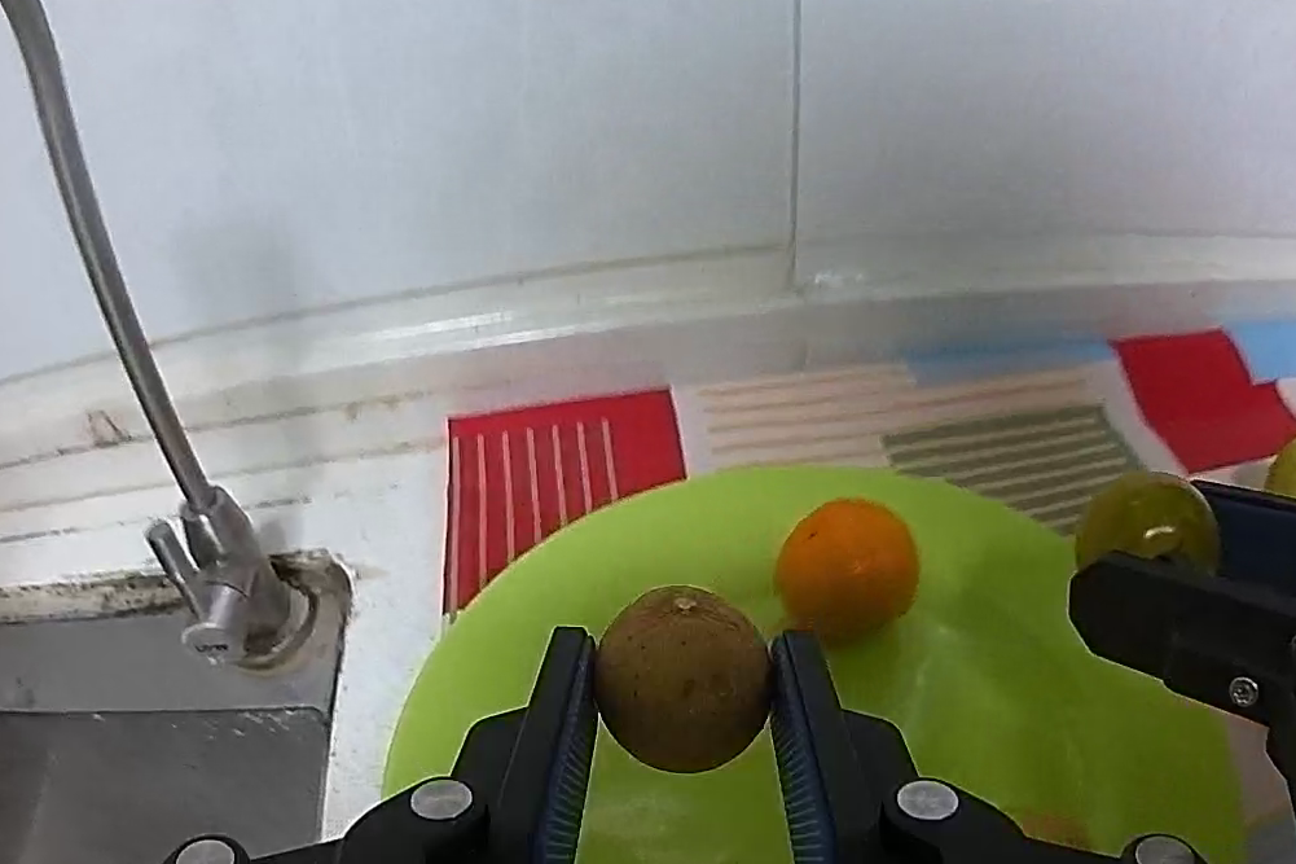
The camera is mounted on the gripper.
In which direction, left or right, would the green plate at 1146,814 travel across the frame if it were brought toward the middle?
left
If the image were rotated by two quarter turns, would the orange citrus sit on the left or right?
left
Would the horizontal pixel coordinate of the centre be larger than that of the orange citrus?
no
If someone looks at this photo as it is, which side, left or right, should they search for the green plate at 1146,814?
right
